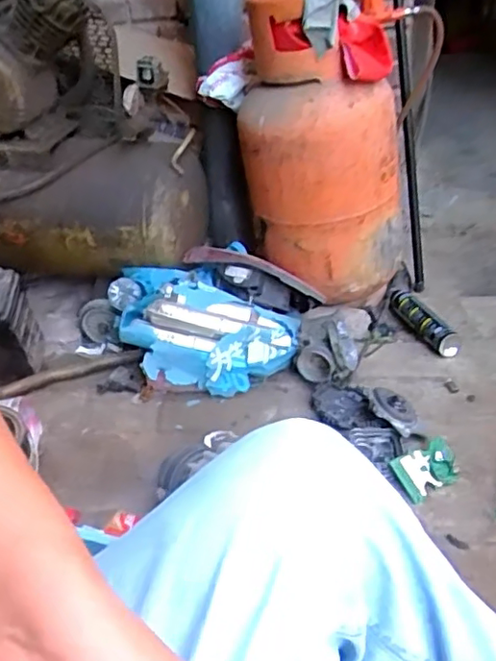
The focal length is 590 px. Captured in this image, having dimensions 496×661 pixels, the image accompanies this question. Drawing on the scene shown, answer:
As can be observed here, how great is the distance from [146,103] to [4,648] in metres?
1.153

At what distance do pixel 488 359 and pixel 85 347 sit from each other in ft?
2.703

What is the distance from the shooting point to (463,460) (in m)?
0.927

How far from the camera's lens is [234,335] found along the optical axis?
3.576ft

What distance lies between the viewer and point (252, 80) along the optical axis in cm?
117.8

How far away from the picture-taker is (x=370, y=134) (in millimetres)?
1033

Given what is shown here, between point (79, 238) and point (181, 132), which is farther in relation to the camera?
point (181, 132)

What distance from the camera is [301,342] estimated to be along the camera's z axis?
3.557ft

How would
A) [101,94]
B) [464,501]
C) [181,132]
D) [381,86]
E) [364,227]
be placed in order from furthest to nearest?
[181,132]
[101,94]
[364,227]
[381,86]
[464,501]

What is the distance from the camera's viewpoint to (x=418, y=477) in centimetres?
89.4

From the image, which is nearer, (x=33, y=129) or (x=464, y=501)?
(x=464, y=501)

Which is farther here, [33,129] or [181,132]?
[181,132]

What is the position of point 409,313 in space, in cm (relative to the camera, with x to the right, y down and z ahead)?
(32.8, -3.4, 120.8)

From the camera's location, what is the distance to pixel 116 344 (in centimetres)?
127.9

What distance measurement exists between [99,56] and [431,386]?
3.319 ft

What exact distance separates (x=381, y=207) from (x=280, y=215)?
193mm

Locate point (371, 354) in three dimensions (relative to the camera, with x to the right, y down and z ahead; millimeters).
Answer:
(245, 48, 1181)

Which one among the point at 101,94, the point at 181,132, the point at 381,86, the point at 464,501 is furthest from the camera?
the point at 181,132

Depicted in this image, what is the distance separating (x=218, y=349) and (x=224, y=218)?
47.4 centimetres

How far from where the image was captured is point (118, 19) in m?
1.464

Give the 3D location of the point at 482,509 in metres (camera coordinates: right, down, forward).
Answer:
(0.334, 0.256, 0.856)

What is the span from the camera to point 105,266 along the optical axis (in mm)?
1222

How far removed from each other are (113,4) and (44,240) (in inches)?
25.80
